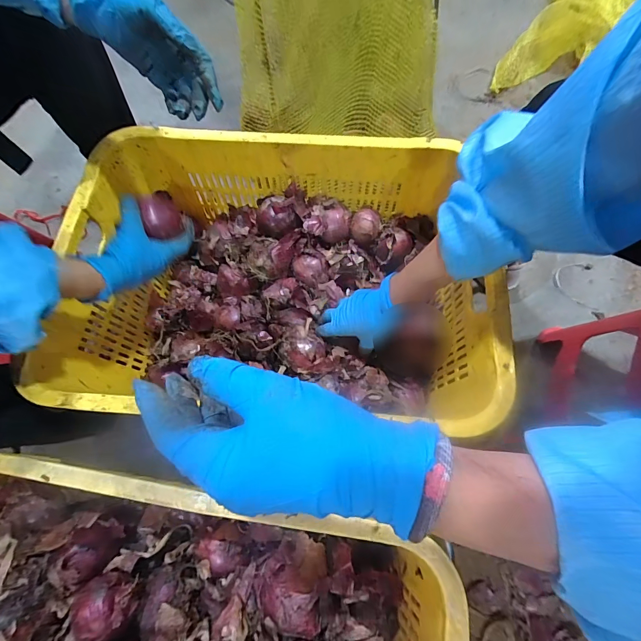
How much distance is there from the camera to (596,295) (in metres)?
0.768

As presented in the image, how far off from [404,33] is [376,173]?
0.200 m

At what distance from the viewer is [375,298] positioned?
1.664ft

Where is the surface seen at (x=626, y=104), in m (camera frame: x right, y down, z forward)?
(0.182, -0.128, 0.206)

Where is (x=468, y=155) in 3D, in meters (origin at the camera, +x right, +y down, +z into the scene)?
(0.161, -0.180, 0.377)

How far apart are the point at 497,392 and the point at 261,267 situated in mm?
401

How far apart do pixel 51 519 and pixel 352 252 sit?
23.33 inches

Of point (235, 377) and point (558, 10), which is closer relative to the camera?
point (235, 377)

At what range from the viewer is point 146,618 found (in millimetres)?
427

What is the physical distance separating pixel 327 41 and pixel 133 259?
0.438 m

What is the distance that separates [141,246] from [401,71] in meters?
0.491

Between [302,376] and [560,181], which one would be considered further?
[302,376]

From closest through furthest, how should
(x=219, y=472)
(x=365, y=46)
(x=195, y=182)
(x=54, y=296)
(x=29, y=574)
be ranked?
(x=219, y=472)
(x=54, y=296)
(x=29, y=574)
(x=365, y=46)
(x=195, y=182)

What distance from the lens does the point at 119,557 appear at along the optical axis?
46.0 cm

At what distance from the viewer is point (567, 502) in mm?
157

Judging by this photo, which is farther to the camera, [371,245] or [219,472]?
[371,245]

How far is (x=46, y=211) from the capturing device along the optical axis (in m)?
0.872

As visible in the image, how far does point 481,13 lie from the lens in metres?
1.279

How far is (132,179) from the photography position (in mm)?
594

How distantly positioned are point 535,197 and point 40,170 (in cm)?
112.9

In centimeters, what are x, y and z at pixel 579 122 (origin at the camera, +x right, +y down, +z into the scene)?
(17.4, -13.3, 23.3)

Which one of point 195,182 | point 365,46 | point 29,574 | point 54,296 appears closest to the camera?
point 54,296

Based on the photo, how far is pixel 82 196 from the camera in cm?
50.1
